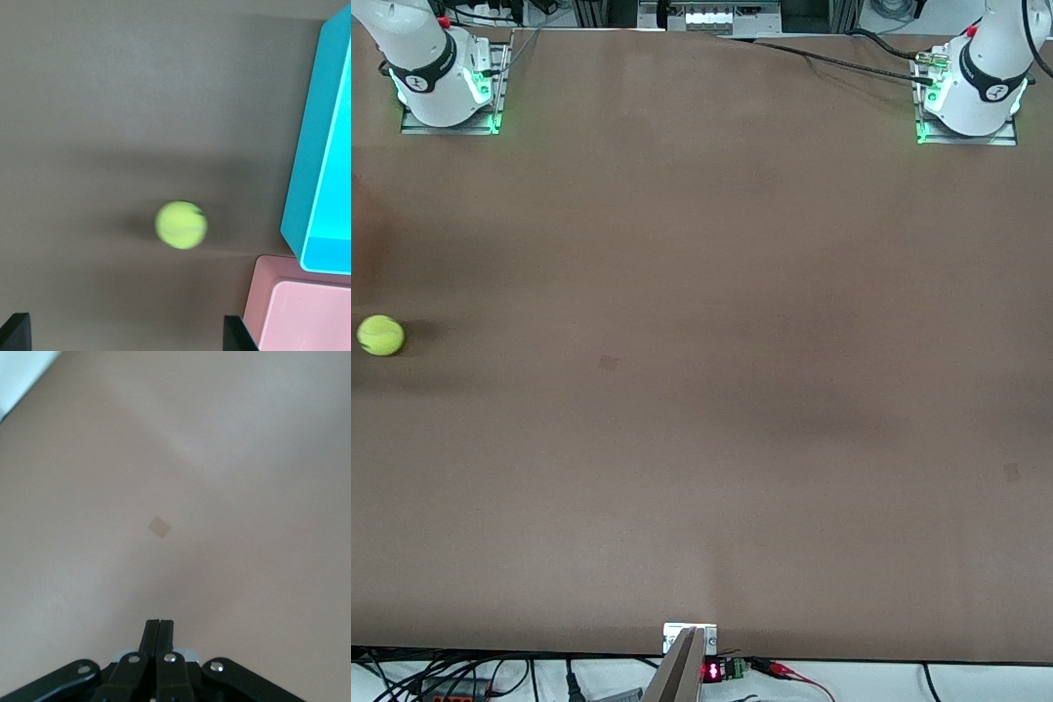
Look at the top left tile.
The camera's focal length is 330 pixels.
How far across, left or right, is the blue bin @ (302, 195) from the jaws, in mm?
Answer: 213mm right
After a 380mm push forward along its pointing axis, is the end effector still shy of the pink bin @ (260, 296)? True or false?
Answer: False
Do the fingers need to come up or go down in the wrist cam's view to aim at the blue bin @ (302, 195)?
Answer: Up
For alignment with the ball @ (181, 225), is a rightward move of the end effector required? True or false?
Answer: True
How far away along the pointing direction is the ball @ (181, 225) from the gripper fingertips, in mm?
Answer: 286mm
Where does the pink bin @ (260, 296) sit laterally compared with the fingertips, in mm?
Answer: 173mm right
